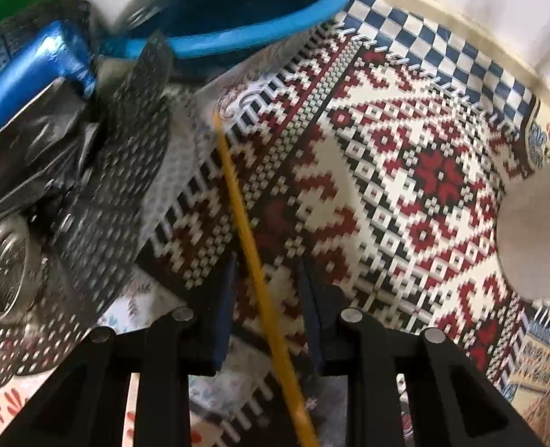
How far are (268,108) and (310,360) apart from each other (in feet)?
0.442

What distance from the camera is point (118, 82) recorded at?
99 millimetres

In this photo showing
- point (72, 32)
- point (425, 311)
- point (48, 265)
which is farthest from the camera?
point (425, 311)

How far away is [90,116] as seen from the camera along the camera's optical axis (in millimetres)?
90

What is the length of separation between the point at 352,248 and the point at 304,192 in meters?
0.036

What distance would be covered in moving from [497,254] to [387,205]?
0.281 ft

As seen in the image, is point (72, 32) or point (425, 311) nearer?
point (72, 32)

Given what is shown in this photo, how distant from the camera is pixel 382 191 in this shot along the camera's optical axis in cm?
13.8

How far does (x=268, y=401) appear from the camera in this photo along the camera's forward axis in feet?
0.349

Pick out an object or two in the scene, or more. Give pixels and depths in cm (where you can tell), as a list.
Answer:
- blue handle [20,89]
- blue bowl [223,6]
- gold chopstick [249,245]: 12.5 cm

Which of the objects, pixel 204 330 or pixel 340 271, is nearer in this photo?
pixel 204 330

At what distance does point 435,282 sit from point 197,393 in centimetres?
12.7

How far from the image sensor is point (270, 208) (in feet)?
0.436

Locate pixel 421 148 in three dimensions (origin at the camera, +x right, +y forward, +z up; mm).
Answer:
(91, 149, 44)

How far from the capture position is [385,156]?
0.475ft

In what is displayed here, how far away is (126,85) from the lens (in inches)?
3.89

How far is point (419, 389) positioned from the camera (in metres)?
0.060

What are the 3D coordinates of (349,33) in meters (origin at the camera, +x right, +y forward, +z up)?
(0.061, 0.176, 0.149)
